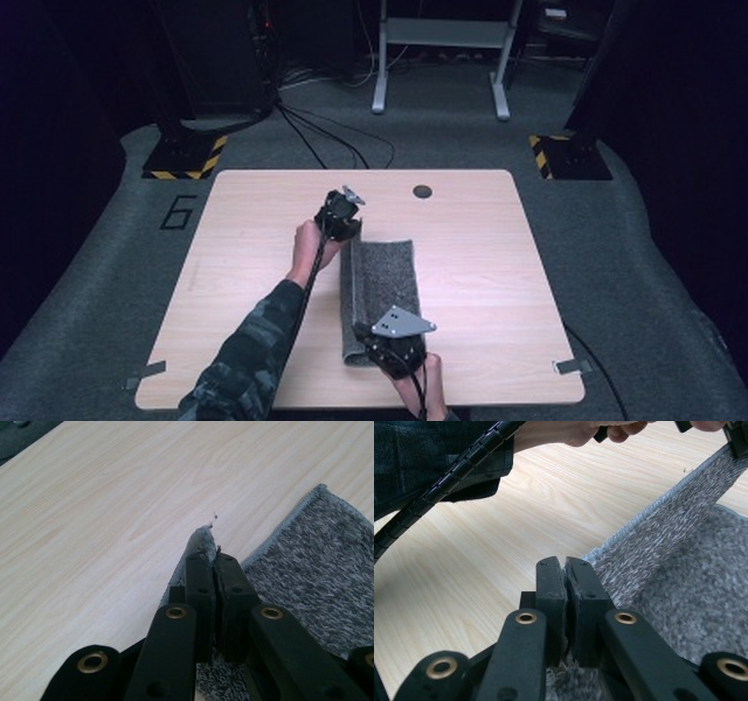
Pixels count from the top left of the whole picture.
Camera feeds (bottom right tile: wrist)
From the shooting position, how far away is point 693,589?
22.2 centimetres

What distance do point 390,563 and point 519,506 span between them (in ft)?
0.513

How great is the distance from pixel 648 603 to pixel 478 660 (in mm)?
174

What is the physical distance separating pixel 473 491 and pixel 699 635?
0.671ft

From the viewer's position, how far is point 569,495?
0.327 meters

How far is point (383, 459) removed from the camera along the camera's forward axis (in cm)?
14.2

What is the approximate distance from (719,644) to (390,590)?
27.3 cm

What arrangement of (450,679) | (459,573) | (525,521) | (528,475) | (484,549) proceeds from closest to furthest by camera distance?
(450,679) < (459,573) < (484,549) < (525,521) < (528,475)

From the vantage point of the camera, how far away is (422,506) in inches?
6.34

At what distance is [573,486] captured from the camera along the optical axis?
1.119ft

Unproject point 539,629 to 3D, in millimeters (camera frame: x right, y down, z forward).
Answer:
(-6, 18, 65)

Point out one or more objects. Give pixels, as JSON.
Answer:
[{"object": "ribbed black cable", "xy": [410, 508]}]

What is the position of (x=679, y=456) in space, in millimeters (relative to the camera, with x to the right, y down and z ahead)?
(179, -159, 399)

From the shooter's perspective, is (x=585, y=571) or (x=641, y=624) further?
(x=585, y=571)

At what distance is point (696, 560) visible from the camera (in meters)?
0.244

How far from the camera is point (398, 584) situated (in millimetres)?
227

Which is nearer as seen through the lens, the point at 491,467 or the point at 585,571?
the point at 585,571

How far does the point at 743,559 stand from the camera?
0.802ft
